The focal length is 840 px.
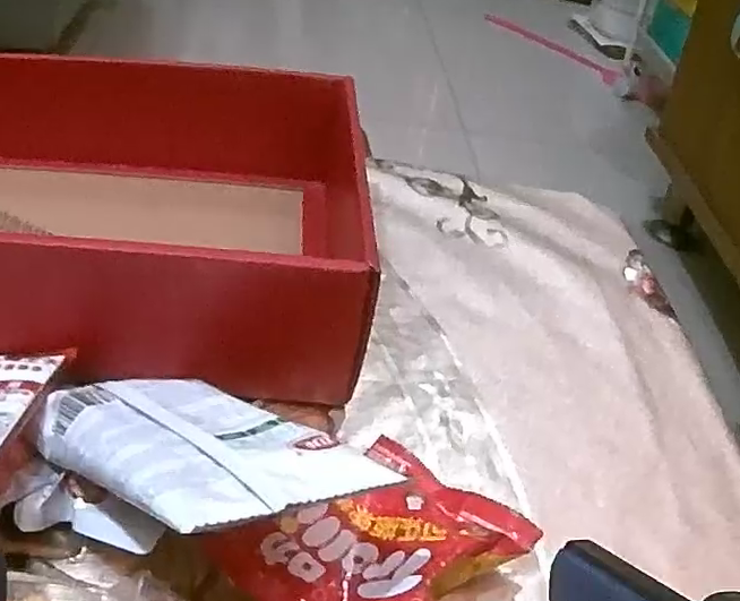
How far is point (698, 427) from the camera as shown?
36.6 centimetres

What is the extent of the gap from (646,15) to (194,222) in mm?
1128

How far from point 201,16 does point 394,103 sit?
44.3 centimetres

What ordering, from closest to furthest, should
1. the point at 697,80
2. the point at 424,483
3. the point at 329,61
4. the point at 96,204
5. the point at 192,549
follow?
the point at 192,549 < the point at 424,483 < the point at 96,204 < the point at 697,80 < the point at 329,61

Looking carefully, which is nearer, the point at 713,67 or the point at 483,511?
the point at 483,511

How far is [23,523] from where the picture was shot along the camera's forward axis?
249 mm

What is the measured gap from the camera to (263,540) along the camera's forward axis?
0.256 m

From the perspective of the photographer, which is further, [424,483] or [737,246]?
[737,246]

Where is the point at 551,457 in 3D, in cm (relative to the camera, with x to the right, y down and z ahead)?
(7.5, 6.3, 33.6)

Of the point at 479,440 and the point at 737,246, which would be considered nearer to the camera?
the point at 479,440

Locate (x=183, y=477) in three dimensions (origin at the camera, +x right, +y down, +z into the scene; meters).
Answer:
(-0.047, 0.045, 0.210)

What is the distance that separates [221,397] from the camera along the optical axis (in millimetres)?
271

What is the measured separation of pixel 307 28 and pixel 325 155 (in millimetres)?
1073

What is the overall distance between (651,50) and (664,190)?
0.859 ft

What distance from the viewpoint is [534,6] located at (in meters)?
1.804

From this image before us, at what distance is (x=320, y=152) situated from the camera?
1.538 ft

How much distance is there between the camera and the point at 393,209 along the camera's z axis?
0.469 m

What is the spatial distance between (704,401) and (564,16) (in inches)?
62.03

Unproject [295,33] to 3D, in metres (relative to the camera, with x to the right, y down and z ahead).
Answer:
(-0.123, -0.469, 1.427)

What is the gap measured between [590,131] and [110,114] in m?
0.985

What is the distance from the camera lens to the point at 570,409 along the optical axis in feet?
1.184

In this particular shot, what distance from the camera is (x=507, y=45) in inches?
61.01

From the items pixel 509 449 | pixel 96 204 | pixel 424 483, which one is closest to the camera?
pixel 424 483
